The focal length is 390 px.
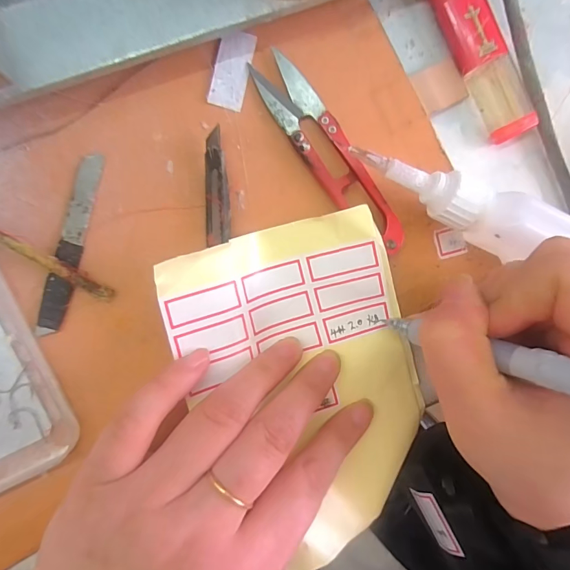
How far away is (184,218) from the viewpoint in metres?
0.174

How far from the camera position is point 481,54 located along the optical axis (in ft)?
0.593

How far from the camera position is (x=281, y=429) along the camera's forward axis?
0.147m

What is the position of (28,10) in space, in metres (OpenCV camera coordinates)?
(-0.095, -0.101, 0.140)

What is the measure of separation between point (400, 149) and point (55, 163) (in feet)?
0.508

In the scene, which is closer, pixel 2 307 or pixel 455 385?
pixel 455 385

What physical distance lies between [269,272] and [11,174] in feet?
0.386

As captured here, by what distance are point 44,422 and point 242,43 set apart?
7.42 inches

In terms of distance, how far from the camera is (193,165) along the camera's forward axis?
0.173m

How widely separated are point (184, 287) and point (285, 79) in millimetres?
103

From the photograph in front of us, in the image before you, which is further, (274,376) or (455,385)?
(274,376)

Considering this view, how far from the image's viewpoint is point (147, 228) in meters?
0.172

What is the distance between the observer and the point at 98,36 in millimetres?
146

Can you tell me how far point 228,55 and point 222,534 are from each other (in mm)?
190

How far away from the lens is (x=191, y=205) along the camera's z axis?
17.5cm

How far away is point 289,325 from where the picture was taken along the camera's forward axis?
0.592ft

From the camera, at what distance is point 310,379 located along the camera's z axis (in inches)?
6.59

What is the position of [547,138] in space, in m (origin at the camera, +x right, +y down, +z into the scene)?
(0.126, -0.070, 0.191)

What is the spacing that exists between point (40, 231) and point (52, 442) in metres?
0.093

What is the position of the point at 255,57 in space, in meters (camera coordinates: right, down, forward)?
(-0.013, -0.101, 0.173)

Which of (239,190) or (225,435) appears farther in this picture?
(239,190)
